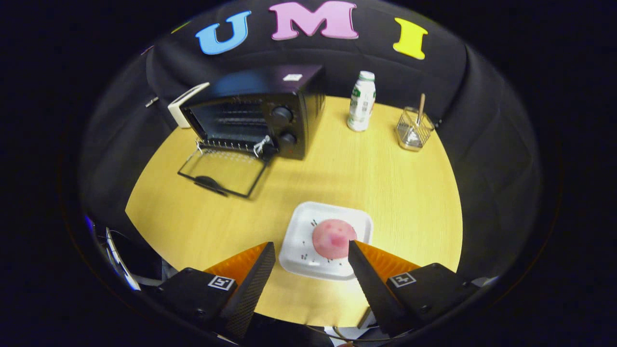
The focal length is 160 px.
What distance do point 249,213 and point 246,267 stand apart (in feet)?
0.80

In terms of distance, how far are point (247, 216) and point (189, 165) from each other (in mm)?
316

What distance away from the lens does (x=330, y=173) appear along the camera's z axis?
0.36 m

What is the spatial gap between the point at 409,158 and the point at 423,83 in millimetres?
542

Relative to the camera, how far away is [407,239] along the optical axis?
0.25 m

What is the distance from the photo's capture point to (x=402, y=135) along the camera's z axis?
376 mm

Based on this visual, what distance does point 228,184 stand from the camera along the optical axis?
14.10 inches

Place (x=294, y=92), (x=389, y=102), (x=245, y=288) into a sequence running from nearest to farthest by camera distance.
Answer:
1. (x=245, y=288)
2. (x=294, y=92)
3. (x=389, y=102)

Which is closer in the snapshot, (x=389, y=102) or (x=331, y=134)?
(x=331, y=134)

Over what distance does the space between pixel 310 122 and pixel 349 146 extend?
0.14m

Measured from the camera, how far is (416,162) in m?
0.36

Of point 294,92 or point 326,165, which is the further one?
point 326,165

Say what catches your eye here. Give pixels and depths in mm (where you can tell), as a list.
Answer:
- wire holder [413,129]
- yellow desk [395,183]: 327 mm
- white bottle [361,101]: 341 mm
- wooden stick [422,107]: 341 mm

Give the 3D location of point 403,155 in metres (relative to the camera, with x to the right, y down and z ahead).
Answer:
(0.243, -0.074, 0.372)

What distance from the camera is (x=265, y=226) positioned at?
301 mm

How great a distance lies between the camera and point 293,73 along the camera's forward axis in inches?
10.63

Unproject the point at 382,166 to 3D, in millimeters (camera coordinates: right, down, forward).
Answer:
(170, -37, 356)

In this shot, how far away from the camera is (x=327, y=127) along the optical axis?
45.5cm
